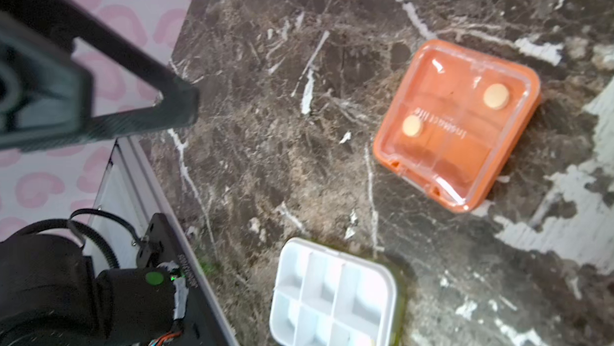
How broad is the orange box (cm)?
6.7
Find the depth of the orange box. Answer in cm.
16.2
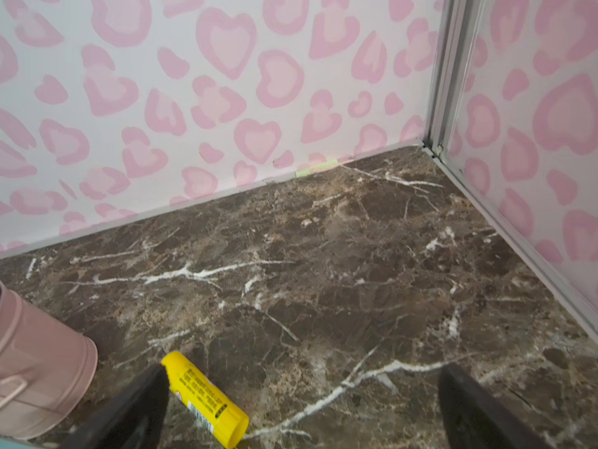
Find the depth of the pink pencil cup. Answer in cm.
22.5
